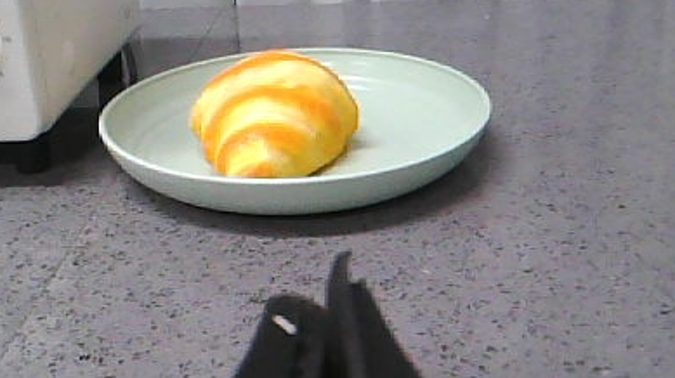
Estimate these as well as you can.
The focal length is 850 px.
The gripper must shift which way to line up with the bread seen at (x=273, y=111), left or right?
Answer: Left.
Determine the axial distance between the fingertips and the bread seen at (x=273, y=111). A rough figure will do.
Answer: 11 inches.
